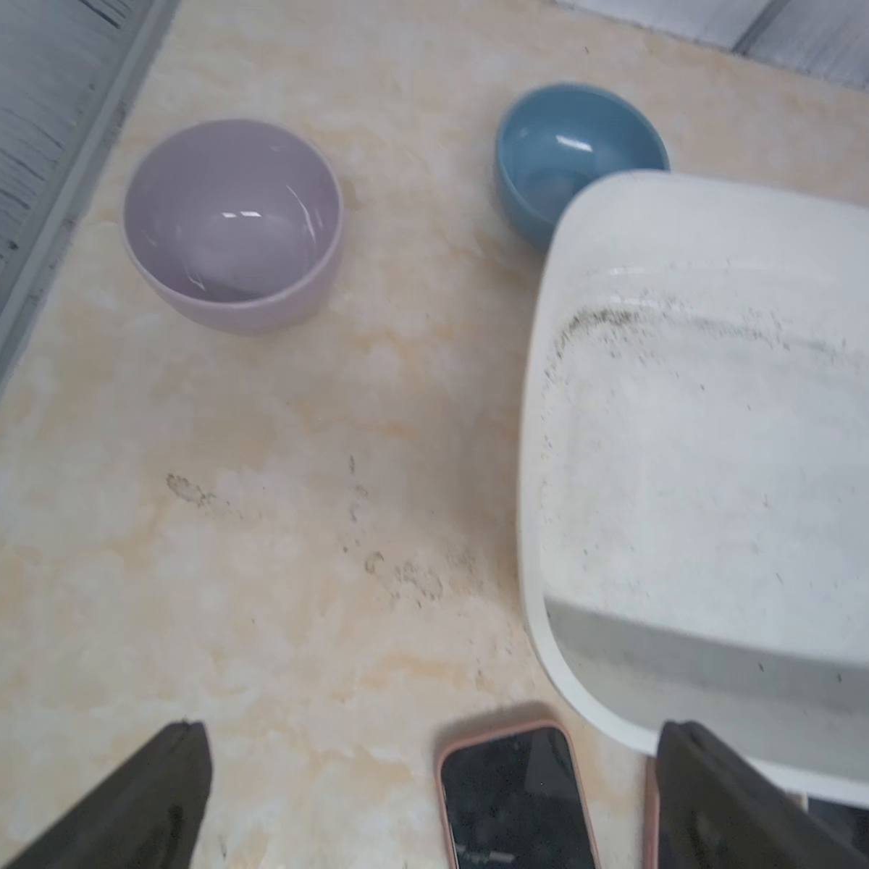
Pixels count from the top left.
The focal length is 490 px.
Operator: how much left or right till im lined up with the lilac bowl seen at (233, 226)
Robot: left by 11.6 cm
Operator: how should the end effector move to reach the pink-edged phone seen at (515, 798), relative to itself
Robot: right by 5.2 cm, down by 17.2 cm and forward by 8.5 cm
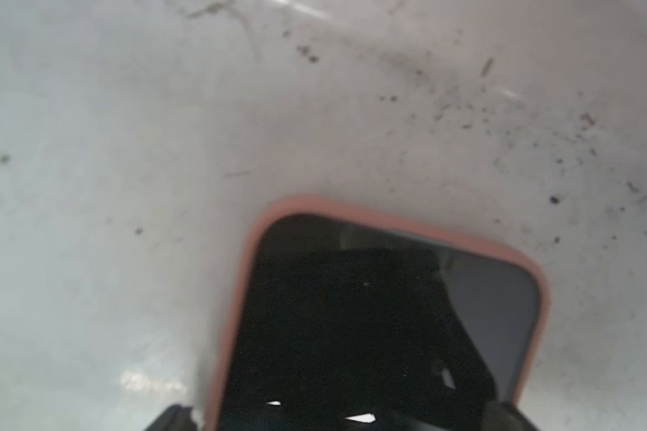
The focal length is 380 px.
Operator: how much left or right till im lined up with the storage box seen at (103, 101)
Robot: left by 5.3 cm
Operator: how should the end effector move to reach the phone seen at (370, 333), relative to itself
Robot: right by 0.6 cm, up by 1.5 cm and forward by 0.7 cm
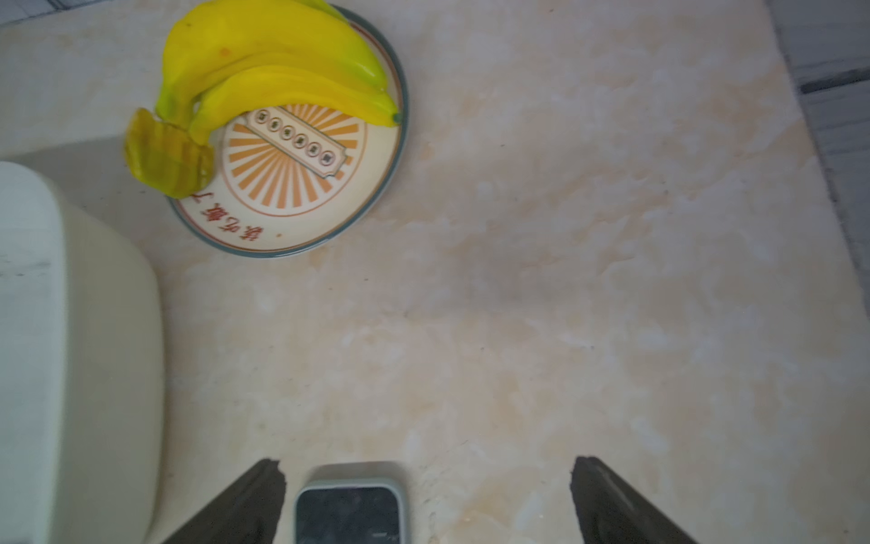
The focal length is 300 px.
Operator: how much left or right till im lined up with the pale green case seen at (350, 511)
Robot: left by 5.3 cm
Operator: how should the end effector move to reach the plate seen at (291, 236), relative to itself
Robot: left by 10.5 cm, up by 1.6 cm and forward by 15.3 cm
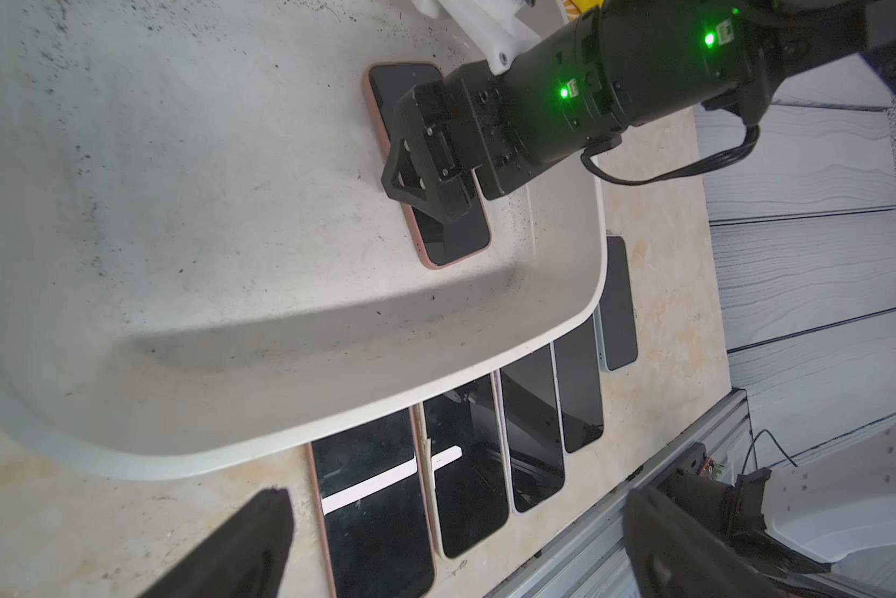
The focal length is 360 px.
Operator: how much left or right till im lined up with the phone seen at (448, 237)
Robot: right by 0.5 cm
